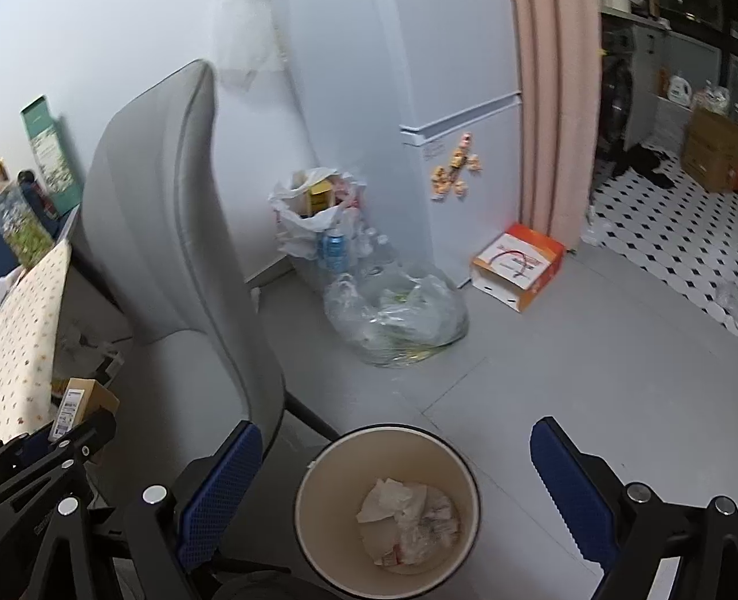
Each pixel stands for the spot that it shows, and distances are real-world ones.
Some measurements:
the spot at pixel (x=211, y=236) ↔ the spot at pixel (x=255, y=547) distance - 81 cm.
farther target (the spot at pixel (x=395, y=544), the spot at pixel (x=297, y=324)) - The spot at pixel (x=297, y=324).
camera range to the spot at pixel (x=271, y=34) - 82 cm.
